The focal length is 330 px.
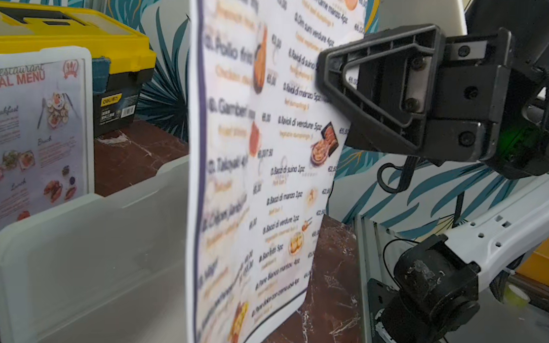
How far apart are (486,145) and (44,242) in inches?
9.05

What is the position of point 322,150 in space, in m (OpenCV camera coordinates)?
(0.023, -0.010, 0.175)

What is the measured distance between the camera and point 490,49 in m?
0.197

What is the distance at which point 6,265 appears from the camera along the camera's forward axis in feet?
0.412

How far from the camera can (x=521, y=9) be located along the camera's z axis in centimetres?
24.5

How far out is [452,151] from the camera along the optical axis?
195 millimetres

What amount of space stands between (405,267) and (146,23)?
2.260 ft

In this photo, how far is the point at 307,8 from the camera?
0.134 meters

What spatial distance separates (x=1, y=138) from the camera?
10.12 inches

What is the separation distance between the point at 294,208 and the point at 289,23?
0.081m

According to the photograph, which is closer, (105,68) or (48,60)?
(48,60)

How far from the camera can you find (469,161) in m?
0.192

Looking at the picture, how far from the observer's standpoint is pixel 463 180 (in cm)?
73.8

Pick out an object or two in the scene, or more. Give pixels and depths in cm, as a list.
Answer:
- empty white narrow rack [89, 275]: 17.0 cm

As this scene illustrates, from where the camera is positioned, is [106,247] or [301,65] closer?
[301,65]

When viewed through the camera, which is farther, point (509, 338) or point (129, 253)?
point (509, 338)

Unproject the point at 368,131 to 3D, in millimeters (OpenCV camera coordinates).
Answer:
(50, -21, 191)

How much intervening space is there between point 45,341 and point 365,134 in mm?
198
